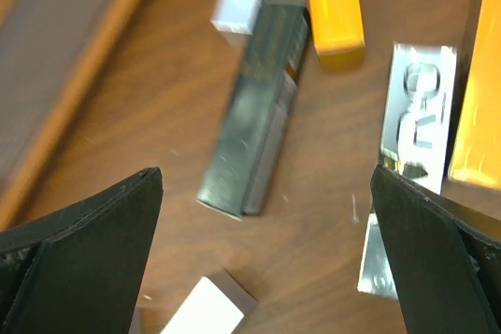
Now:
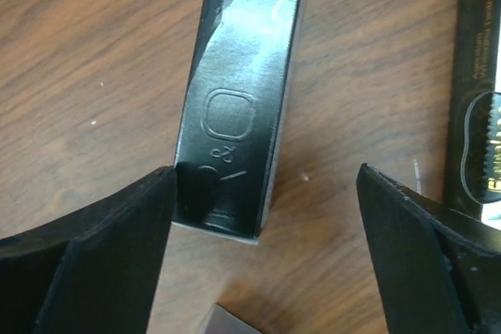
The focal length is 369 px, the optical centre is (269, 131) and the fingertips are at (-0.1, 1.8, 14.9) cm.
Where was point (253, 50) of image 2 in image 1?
[252, 113]
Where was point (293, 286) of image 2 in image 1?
[271, 265]
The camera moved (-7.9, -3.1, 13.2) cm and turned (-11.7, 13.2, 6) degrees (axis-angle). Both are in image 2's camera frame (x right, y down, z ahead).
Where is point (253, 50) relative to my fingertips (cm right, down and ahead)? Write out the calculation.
Match in image 1: (252, 113)
Lens distortion: small
Corrected for the turn = (252, 113) rotated by (11.7, -13.2, -6) degrees = (156, 40)
Disparity in x = 156 - 253 = -97 px
Pixels from centre = 156 - 269 = -113 px
Depth = (focal length * move right - pixels from centre * move ahead) / disparity = (369 * (-7.9) - (-113) * 13.2) / (-97) = (-2915.1 - (-1491.6)) / (-97) = -1423.5 / (-97) = 14.7 cm
Right of the camera = (x - centre x) * depth / focal length = (253 - 269) * 14.7 / 369 = -0.6 cm
Down from the camera = (y - centre y) * depth / focal length = (50 - 131) * 14.7 / 369 = -3.2 cm
Offset = (right, down, depth) - fingertips = (-0.6, -3.2, 14.7) - (-0.1, 1.8, 14.9) = (-0.5, -5.0, -0.2) cm
Would the fingertips close on that exact spot? no
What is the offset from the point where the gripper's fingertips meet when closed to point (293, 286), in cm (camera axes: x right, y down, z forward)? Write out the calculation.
Match in image 1: (271, 265)
Lens distortion: small
Corrected for the turn = (271, 265) rotated by (11.7, -13.2, -6) degrees = (196, 190)
Disparity in x = 196 - 293 = -97 px
Pixels from centre = 196 - 269 = -73 px
Depth = (focal length * move right - pixels from centre * move ahead) / disparity = (369 * (-7.9) - (-73) * 13.2) / (-97) = (-2915.1 - (-963.6)) / (-97) = -1951.5 / (-97) = 20.1 cm
Right of the camera = (x - centre x) * depth / focal length = (293 - 269) * 20.1 / 369 = 1.3 cm
Down from the camera = (y - centre y) * depth / focal length = (286 - 131) * 20.1 / 369 = 8.4 cm
Offset = (right, down, depth) - fingertips = (1.3, 8.4, 20.1) - (-0.1, 1.8, 14.9) = (1.4, 6.6, 5.2) cm
Would the fingertips close on that exact spot? no
